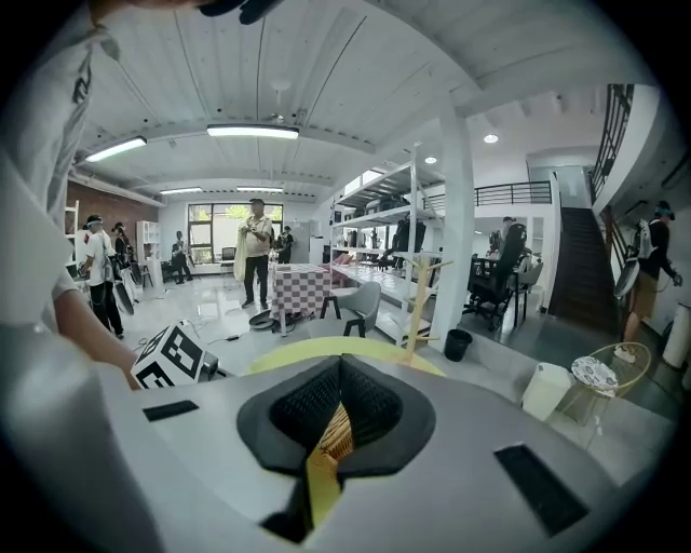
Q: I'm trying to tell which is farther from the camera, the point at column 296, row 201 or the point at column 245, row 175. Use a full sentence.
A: Between the point at column 296, row 201 and the point at column 245, row 175, the one lying at greater depth is the point at column 296, row 201.
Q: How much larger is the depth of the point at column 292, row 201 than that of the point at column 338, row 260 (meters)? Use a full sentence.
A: The range offset of the point at column 292, row 201 beyond the point at column 338, row 260 is 1.33 m.
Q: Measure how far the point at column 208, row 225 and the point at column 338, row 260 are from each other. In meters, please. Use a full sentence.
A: The distance separating the point at column 208, row 225 and the point at column 338, row 260 is roughly 4.69 m.
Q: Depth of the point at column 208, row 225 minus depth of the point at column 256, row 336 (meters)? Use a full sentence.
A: Taking the point at column 256, row 336 as the reference, the point at column 208, row 225 is farther away by 2.76 m.
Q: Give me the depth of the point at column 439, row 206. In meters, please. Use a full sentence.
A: From the lens, the point at column 439, row 206 is about 6.25 m away.
